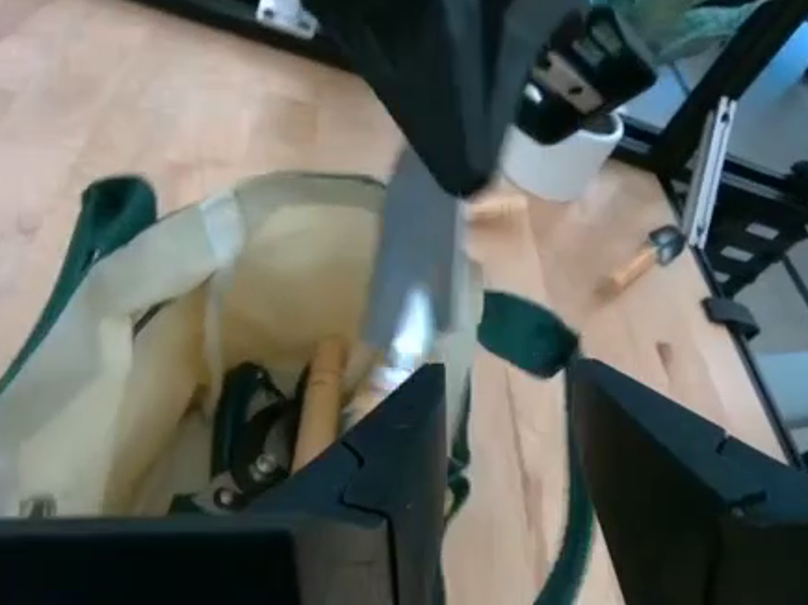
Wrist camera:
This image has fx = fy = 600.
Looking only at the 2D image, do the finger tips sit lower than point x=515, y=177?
Yes

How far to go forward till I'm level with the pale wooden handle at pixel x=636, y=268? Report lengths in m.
0.382 m

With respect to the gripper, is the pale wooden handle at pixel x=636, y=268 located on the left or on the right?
Right

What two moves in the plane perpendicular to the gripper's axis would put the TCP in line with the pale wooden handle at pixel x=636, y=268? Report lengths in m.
0.146 m to the right, 0.110 m down

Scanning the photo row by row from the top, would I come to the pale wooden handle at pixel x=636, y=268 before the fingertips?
Yes

